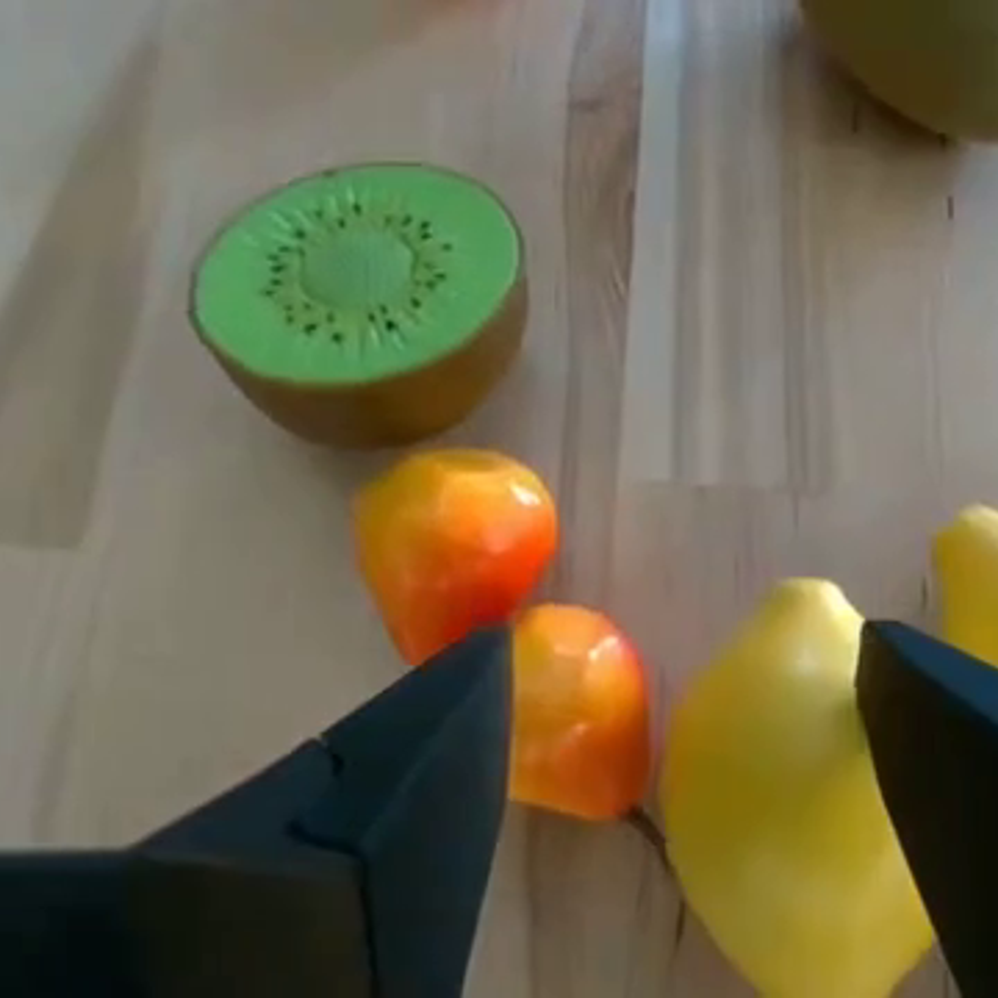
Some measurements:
Operator: Which sits closer to the frame's right border: the lemon or the orange seen at (578, 705)?
a: the orange
b: the lemon
Robot: b
Operator: Which way should a virtual pan shift the view, left or right, so that the lemon drifts toward the centre?
a: left
b: right
Robot: b
